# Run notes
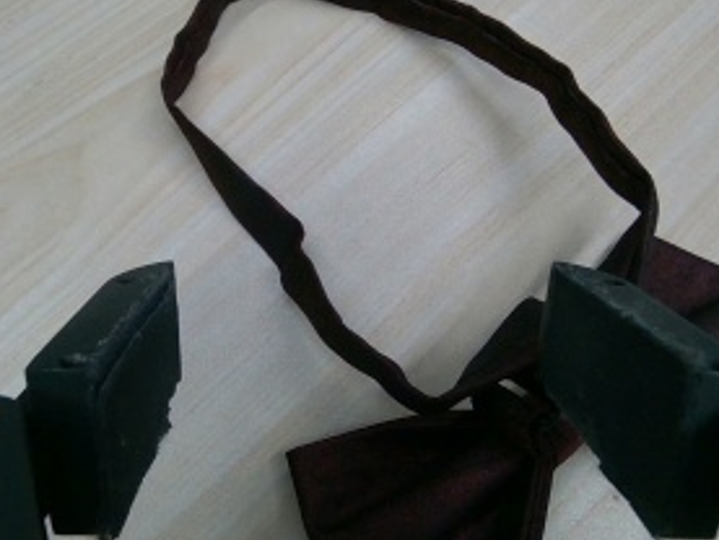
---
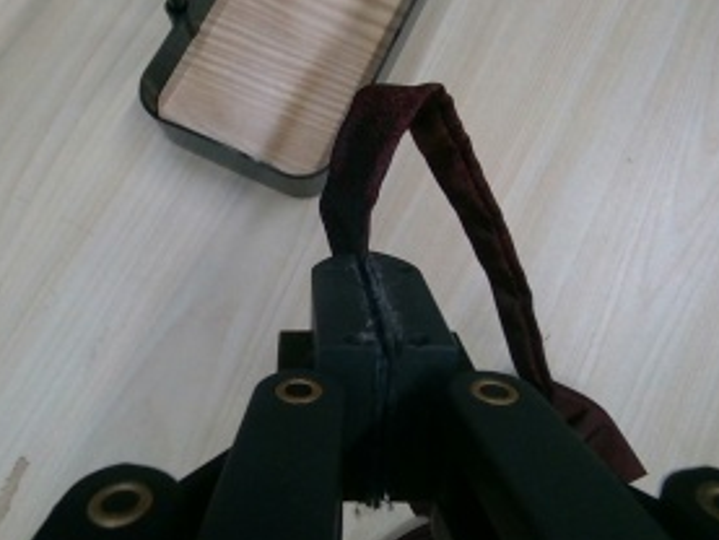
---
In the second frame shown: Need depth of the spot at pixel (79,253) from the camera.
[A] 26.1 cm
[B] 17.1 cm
[A]
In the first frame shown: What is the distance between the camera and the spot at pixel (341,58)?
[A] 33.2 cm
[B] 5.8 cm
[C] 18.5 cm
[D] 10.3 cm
[C]
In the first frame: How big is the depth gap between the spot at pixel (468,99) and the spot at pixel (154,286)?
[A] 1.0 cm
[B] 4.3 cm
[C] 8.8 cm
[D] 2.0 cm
[C]
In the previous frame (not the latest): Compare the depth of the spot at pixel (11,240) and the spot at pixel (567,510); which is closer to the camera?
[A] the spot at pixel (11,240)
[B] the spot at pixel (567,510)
[B]
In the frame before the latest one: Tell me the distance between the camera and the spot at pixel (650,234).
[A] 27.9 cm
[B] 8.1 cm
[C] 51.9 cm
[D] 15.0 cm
[D]
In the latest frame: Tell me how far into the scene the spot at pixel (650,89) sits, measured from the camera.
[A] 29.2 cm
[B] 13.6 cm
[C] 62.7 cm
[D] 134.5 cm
[A]
